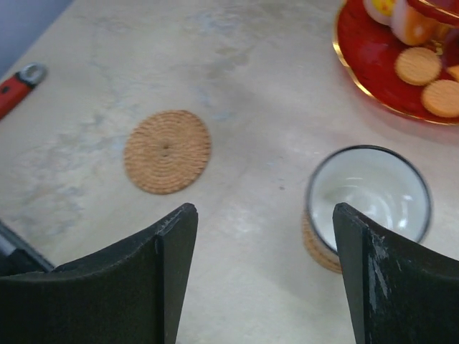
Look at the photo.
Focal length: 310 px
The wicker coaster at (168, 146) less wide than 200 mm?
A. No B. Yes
B.
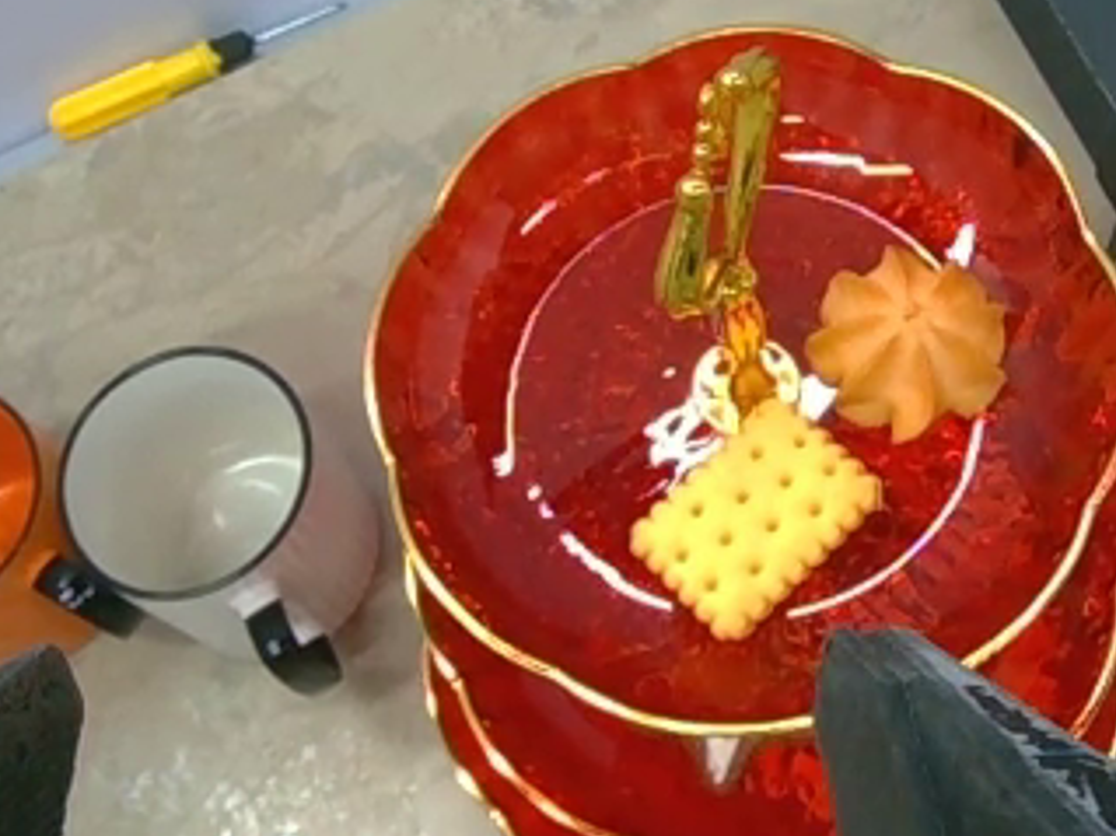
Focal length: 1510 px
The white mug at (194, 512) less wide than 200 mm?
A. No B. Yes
B.
